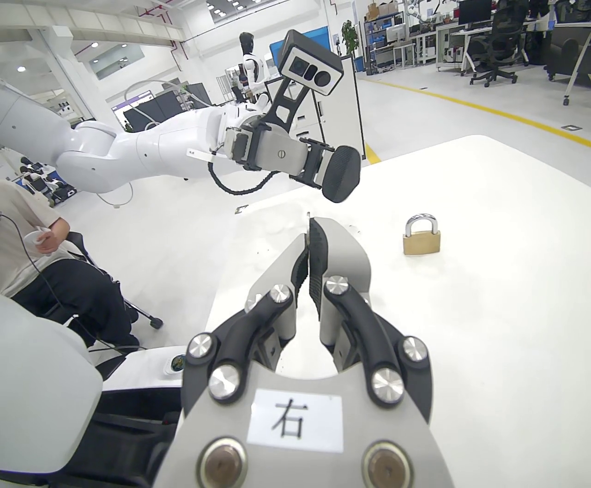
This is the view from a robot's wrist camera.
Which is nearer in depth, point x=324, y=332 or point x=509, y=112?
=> Point x=324, y=332 is nearer.
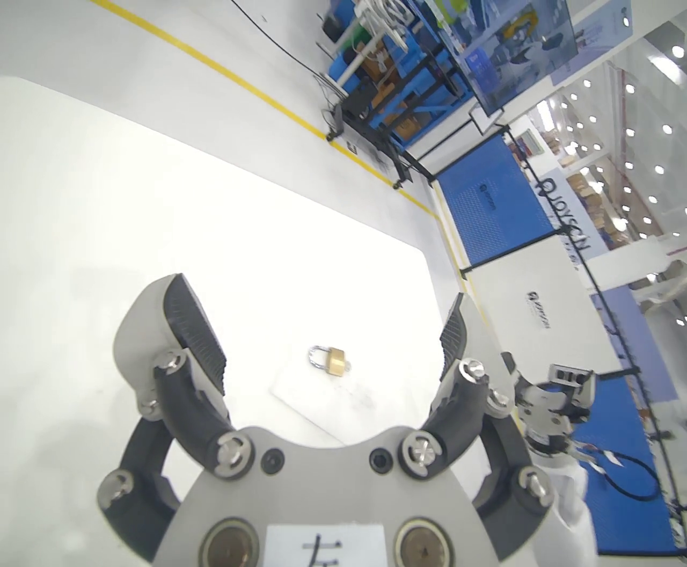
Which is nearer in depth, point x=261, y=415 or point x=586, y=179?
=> Point x=261, y=415 is nearer.
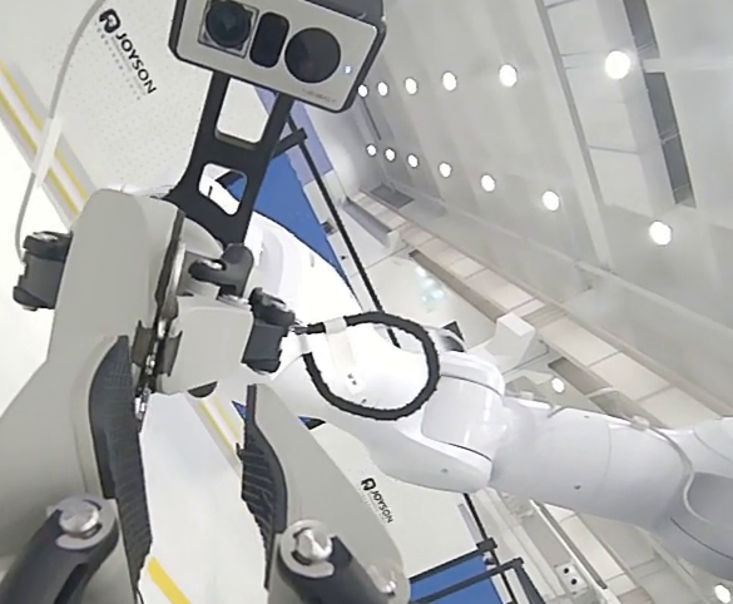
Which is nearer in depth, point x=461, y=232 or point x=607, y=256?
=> Point x=607, y=256 is nearer.
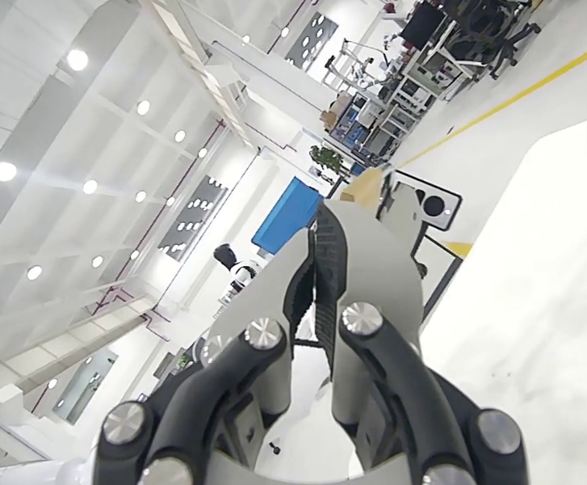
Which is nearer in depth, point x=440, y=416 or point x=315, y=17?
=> Point x=440, y=416 is nearer.
